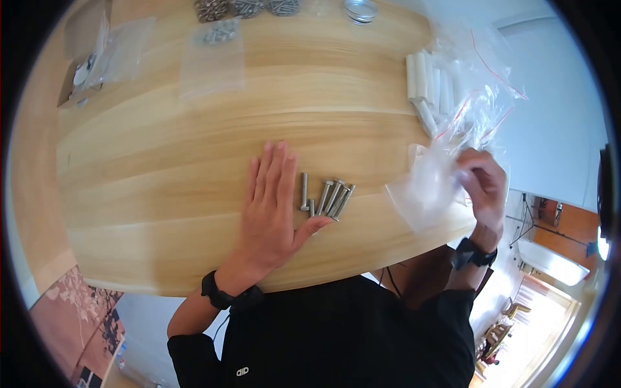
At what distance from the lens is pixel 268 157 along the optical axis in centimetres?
27.3

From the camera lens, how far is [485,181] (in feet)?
0.59

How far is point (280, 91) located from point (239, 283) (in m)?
0.28

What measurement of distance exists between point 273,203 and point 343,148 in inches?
5.45

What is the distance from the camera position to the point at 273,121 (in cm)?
26.9

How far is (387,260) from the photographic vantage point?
14.28 inches

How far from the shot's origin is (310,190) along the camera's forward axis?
0.997ft

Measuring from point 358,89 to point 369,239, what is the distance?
0.26 m

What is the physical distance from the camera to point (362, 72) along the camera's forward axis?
0.917ft

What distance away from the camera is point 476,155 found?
0.554 feet

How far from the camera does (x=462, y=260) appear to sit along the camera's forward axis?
254mm

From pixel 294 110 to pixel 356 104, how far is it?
0.10 m

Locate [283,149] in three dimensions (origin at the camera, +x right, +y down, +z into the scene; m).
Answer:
(-0.036, -0.061, 0.266)

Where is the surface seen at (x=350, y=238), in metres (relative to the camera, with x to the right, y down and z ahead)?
(0.072, 0.078, 0.337)

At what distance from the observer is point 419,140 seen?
32.9 cm

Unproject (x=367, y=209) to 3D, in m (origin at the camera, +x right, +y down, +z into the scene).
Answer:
(0.101, 0.027, 0.336)
